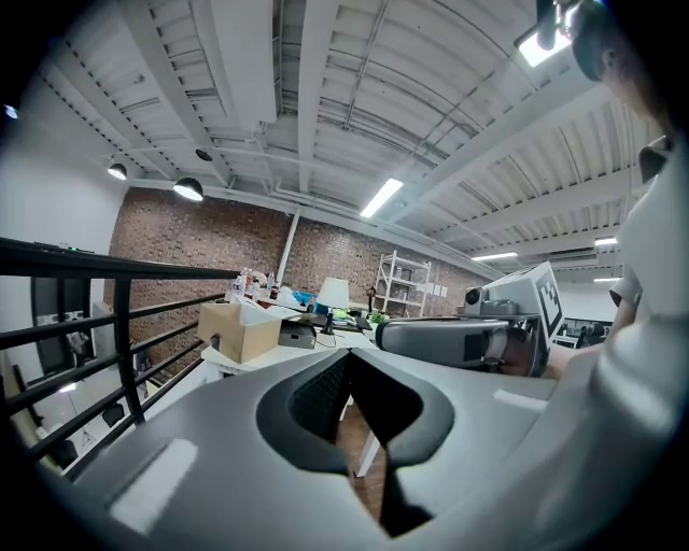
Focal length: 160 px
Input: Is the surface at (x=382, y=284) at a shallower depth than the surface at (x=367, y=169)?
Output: No.
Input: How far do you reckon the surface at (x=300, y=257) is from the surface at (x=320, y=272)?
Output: The distance is about 54 centimetres.
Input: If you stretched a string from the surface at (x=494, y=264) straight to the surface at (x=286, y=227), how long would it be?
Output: 673 centimetres or so.
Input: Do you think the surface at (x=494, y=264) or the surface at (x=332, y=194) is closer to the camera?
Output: The surface at (x=332, y=194) is nearer the lens.
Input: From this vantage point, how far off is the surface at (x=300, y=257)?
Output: 344 centimetres from the camera.
